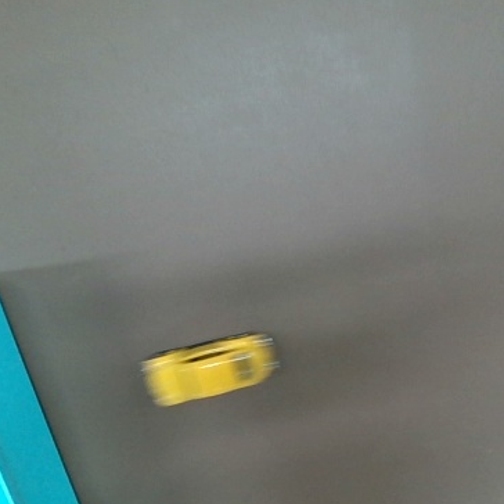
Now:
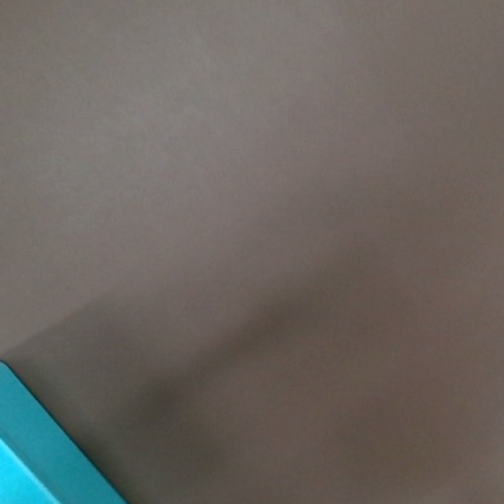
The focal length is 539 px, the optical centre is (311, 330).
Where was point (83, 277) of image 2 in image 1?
[93, 234]
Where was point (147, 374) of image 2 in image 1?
[118, 344]
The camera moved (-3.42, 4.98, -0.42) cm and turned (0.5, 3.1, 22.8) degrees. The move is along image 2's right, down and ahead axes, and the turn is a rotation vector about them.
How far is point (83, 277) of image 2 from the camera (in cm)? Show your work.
In image 1: (93, 234)
Lens distortion: small
Corrected for the turn = (93, 234) rotated by (-0.5, -3.1, -22.8) degrees = (39, 336)
Disparity in y = 336 - 277 = 59 px
Pixels from centre = 336 - 330 = 6 px
Depth = (focal length · move down - pixels from centre · move ahead) / disparity = (539 · 4.98 - 6 · (-0.42)) / 59 = (2684.22 - (-2.52)) / 59 = 2686.74 / 59 = 45.5 cm
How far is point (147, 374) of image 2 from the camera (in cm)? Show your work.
In image 1: (118, 344)
Lens distortion: small
Corrected for the turn = (118, 344) rotated by (-0.5, -3.1, -22.8) degrees = (107, 430)
Disparity in y = 430 - 374 = 56 px
Pixels from centre = 430 - 330 = 100 px
Depth = (focal length · move down - pixels from centre · move ahead) / disparity = (539 · 4.98 - 100 · (-0.42)) / 56 = (2684.22 - (-42)) / 56 = 2726.22 / 56 = 48.7 cm
